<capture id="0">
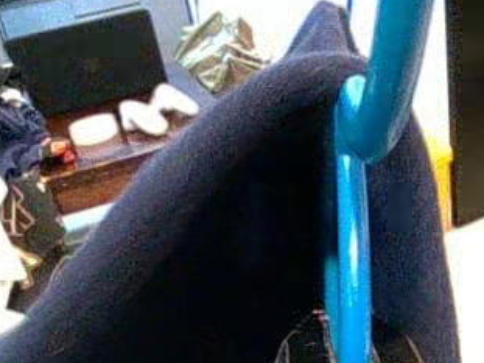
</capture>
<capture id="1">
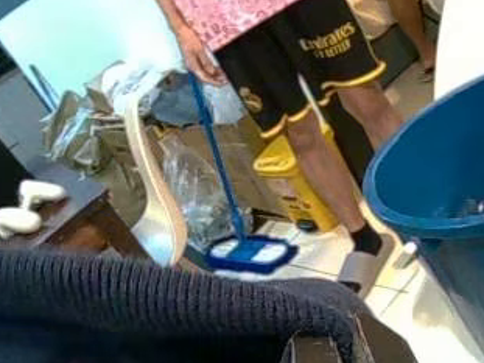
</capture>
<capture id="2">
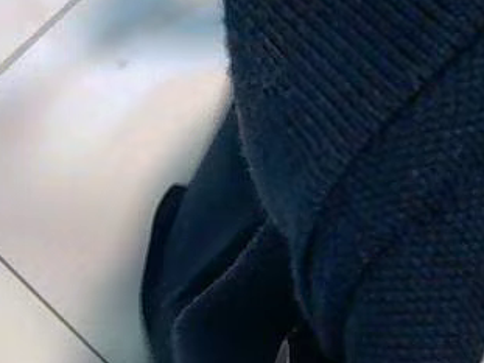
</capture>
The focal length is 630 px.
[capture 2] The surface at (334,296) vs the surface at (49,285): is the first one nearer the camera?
Yes
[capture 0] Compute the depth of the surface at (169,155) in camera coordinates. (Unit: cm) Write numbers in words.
Ten centimetres
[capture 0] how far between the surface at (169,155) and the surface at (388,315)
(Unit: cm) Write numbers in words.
Four centimetres
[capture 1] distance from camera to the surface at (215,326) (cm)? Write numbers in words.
Ten centimetres
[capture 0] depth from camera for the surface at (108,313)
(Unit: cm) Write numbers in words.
Ten centimetres
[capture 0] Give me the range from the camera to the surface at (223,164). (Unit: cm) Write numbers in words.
Nine centimetres
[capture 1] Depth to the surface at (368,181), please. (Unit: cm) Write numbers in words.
Seventy-two centimetres
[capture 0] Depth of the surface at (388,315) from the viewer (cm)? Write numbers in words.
Ten centimetres
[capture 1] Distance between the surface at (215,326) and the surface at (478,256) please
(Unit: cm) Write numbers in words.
Fifty centimetres
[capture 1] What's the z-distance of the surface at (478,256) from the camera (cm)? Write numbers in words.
Fifty-five centimetres
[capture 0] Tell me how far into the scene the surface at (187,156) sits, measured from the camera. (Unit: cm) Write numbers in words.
Nine centimetres
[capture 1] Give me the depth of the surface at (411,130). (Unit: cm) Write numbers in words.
Seventy-seven centimetres
